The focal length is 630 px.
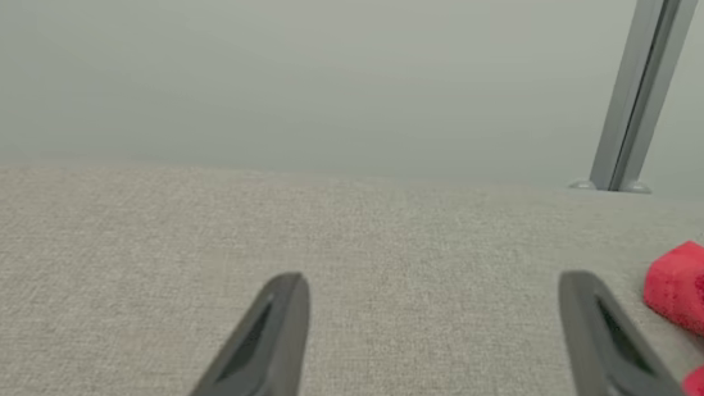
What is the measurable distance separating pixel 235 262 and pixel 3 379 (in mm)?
107

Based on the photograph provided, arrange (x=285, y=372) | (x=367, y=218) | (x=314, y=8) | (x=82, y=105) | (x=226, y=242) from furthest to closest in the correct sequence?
(x=82, y=105) → (x=314, y=8) → (x=367, y=218) → (x=226, y=242) → (x=285, y=372)

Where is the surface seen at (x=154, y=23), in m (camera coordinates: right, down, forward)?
(-0.195, -0.174, 0.674)

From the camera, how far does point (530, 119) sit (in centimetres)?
70.1

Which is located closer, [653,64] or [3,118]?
[653,64]

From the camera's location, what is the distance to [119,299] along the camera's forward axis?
0.295 m

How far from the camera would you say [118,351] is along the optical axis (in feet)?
0.868

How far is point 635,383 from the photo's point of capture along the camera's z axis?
0.074m

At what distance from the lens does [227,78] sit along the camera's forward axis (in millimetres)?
699

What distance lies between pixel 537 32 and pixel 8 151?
588 millimetres

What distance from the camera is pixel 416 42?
2.188ft

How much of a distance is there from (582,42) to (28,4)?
558mm

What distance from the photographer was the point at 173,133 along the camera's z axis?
73.3cm

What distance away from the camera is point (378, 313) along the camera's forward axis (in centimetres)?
28.6

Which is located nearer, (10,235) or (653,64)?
(10,235)

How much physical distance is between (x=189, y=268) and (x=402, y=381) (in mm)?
123

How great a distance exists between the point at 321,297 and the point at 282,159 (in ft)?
1.490

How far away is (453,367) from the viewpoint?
254 millimetres

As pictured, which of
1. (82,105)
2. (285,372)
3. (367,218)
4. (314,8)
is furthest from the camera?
(82,105)

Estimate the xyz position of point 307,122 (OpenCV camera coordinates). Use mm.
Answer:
(-48, -82, 718)

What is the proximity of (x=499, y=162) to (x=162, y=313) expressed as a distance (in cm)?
51.6

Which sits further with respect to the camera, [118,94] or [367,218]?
[118,94]

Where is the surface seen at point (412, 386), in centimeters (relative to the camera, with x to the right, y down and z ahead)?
(2.3, 7.3, 24.5)
